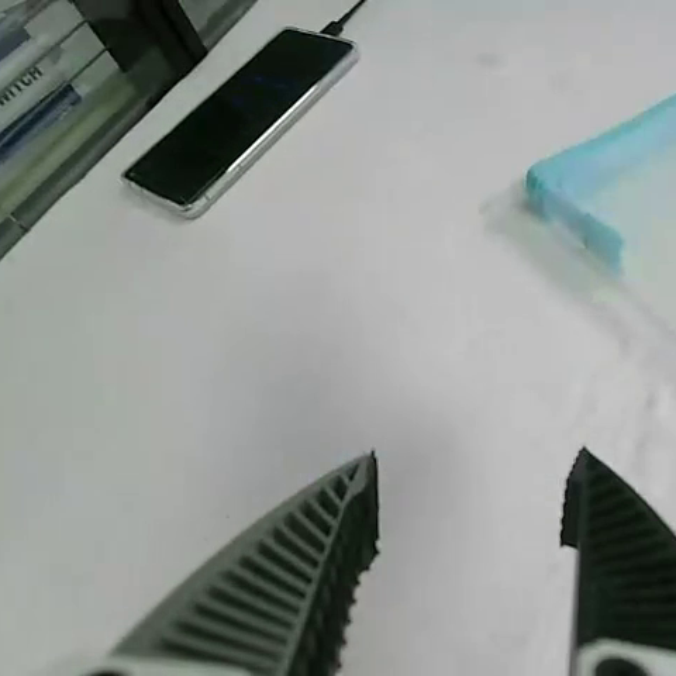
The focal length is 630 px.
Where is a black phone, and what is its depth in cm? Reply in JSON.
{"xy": [241, 119], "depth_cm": 45.8}
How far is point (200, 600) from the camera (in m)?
0.092
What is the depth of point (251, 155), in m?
0.435
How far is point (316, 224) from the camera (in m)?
0.373
